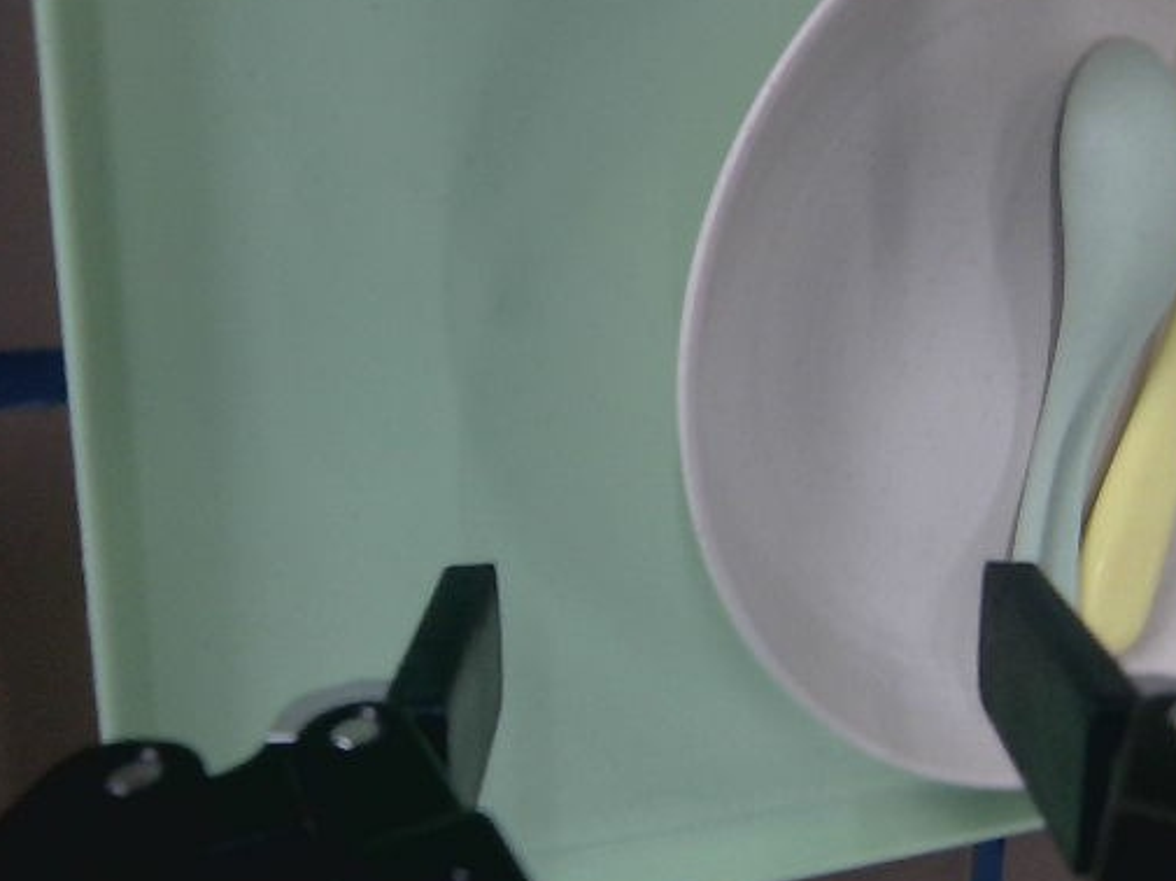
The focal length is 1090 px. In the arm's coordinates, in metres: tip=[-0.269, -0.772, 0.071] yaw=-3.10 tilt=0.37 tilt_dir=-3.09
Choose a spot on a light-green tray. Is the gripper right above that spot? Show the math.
Light-green tray: at (401, 71)
Spot straight below the gripper: (611, 488)
Error right in the picture ≈ -0.037 m
Error up in the picture ≈ 0.081 m
Picture right, in the arm's axes = (cos(yaw), sin(yaw)) = (cos(-3.10), sin(-3.10)) = (-0.999, -0.042)
Picture up, in the arm's axes = (-sin(yaw), cos(yaw)) = (0.042, -0.999)
Move = error right * picture right + error up * picture up = -0.037 * (-0.999, -0.042) + 0.081 * (0.042, -0.999) = (0.040, -0.079) m
Target = tip + move = (-0.269, -0.772) + (0.040, -0.079) = (-0.229, -0.851) m
Length of the move = sqrt(0.040^2 + (-0.079)^2) = 0.089 m
Lined up (within 0.02 m)? 0.089 >= 0.02, so no
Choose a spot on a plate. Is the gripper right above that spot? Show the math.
Plate: at (872, 292)
Spot straight below the gripper: (611, 488)
Error right in the picture ≈ 0.057 m
Error up in the picture ≈ 0.036 m
Picture right, in the arm's axes = (cos(yaw), sin(yaw)) = (cos(-3.10), sin(-3.10)) = (-0.999, -0.042)
Picture up, in the arm's axes = (-sin(yaw), cos(yaw)) = (0.042, -0.999)
Move = error right * picture right + error up * picture up = 0.057 * (-0.999, -0.042) + 0.036 * (0.042, -0.999) = (-0.055, -0.038) m
Target = tip + move = (-0.269, -0.772) + (-0.055, -0.038) = (-0.324, -0.810) m
Length of the move = sqrt((-0.055)^2 + (-0.038)^2) = 0.067 m
Lined up (within 0.02 m)? 0.067 >= 0.02, so no
